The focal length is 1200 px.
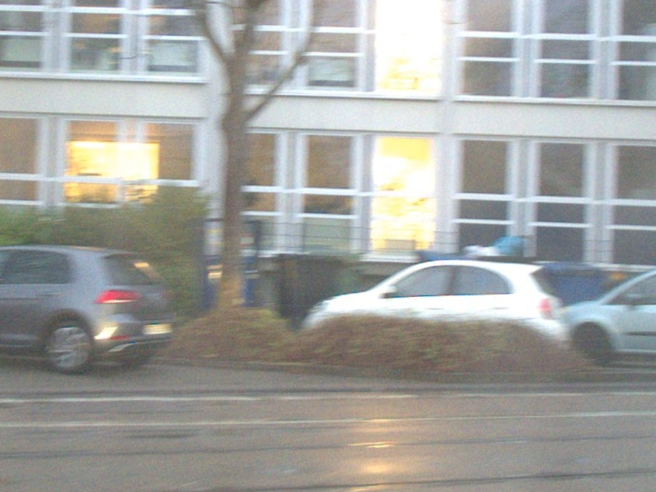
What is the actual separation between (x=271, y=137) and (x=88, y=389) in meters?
17.0

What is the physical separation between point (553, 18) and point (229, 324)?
1991cm

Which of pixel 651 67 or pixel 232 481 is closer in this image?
pixel 232 481

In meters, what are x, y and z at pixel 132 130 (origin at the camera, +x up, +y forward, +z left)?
(2.50, 26.96, 4.43)

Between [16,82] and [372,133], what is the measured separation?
8.48 meters

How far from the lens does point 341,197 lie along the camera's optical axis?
28889 millimetres

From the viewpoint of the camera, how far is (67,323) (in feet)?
45.4

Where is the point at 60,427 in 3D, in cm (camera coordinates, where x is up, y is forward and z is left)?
(-137, 933, 210)

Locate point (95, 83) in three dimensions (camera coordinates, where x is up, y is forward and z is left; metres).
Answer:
(3.52, 26.82, 5.27)

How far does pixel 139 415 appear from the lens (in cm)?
1049

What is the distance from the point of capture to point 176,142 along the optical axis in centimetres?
3231

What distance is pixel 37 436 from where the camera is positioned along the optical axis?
8.78m

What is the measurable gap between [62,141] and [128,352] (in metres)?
12.8

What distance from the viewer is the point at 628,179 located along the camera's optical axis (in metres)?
33.4

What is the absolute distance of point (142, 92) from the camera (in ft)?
88.1

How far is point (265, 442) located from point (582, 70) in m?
21.6

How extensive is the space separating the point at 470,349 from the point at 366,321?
53.8 inches

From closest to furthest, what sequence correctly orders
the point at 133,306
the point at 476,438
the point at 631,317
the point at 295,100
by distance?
1. the point at 476,438
2. the point at 133,306
3. the point at 631,317
4. the point at 295,100

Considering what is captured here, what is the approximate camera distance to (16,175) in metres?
26.8

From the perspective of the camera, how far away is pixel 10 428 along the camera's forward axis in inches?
356

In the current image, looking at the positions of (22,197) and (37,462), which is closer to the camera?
(37,462)

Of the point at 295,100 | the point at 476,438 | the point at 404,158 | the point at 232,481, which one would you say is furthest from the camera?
the point at 404,158

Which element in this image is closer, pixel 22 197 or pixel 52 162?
pixel 22 197
